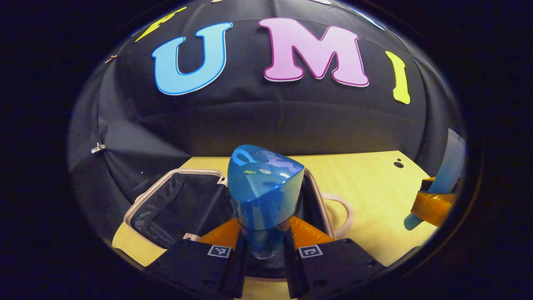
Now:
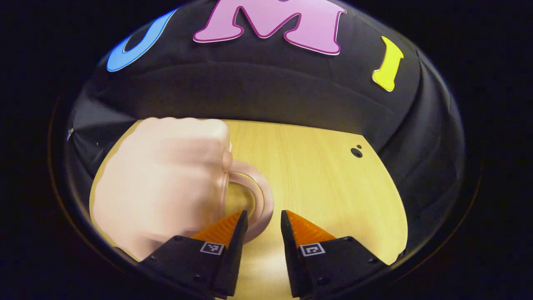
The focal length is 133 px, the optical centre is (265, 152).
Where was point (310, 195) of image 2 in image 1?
[377, 203]
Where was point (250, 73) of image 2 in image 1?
[312, 111]
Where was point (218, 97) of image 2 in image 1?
[284, 134]
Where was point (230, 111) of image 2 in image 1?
[294, 146]
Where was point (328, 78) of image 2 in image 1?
[366, 107]
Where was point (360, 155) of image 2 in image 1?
[402, 166]
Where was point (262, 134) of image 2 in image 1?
[325, 164]
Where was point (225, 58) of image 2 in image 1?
[290, 99]
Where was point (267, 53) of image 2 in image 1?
[322, 93]
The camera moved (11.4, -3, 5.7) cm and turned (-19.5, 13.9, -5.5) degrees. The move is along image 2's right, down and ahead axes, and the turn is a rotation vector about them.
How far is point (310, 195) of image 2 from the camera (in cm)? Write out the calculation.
Same point in image 1: (377, 203)
Lens distortion: too large to triangulate
Estimated depth ≈ 27.9 cm
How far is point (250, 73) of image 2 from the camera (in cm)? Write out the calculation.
Same point in image 1: (312, 111)
Lens distortion: too large to triangulate
Estimated depth ≈ 28.2 cm
